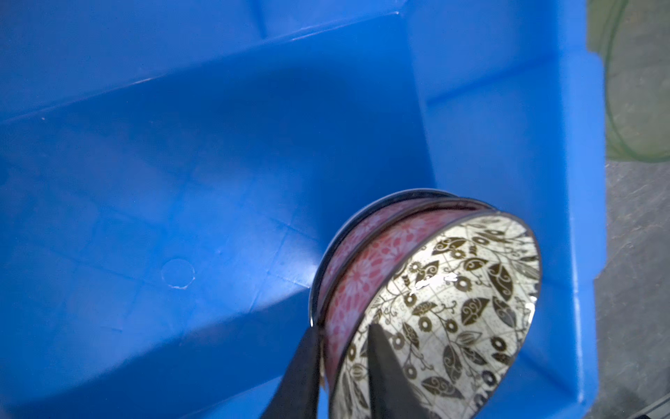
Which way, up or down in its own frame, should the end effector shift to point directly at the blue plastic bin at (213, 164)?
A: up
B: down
A: up
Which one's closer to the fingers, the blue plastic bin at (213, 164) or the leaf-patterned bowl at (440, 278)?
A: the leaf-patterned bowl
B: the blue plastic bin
A: the leaf-patterned bowl
